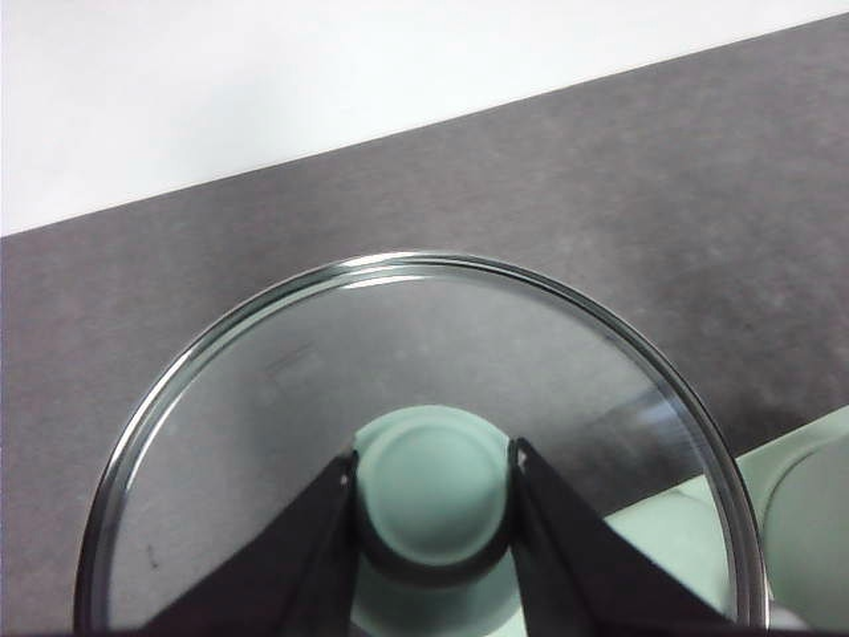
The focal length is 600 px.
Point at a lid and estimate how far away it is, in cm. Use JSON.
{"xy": [202, 498], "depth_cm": 35.5}
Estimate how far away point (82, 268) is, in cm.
46.3
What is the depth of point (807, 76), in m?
0.637
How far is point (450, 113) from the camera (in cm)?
56.5
